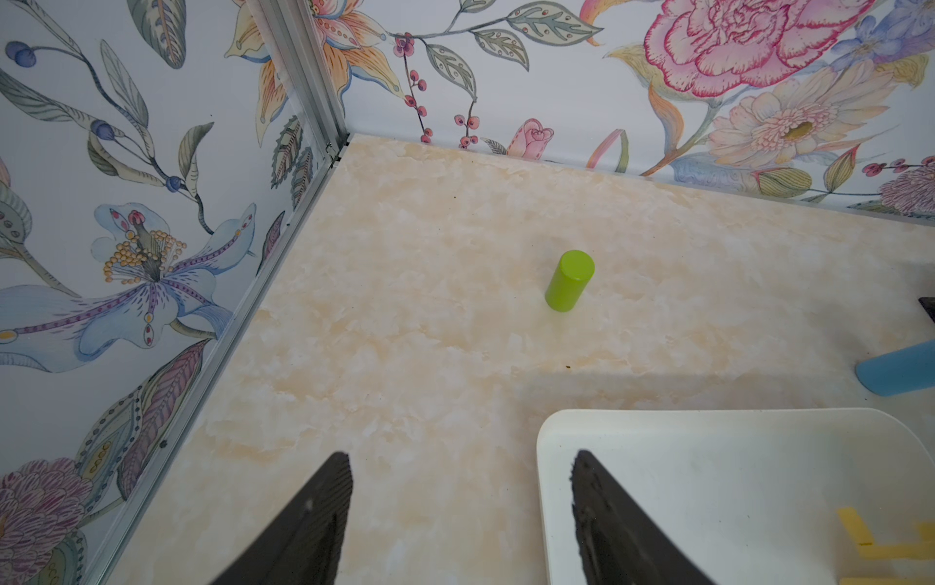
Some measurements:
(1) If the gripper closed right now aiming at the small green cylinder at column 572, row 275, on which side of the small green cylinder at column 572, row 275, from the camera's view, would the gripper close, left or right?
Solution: left
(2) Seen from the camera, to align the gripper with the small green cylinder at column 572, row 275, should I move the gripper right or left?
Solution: right
